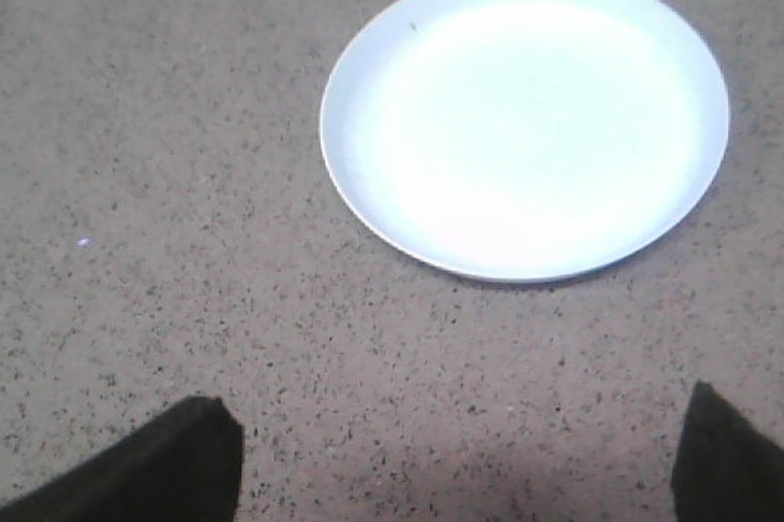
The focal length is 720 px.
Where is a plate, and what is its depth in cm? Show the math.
Position in the image: (524, 115)
Edges: (319, 125), (728, 125)
Size in the image = 728 − 319 = 409 px
Real size ≈ 18.1 cm
Distance from the camera = focal length × real size / size in the image = 720 × 18.1 / 409 = 31.9 cm
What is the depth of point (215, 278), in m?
0.32
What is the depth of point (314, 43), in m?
0.38
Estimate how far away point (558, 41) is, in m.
0.37
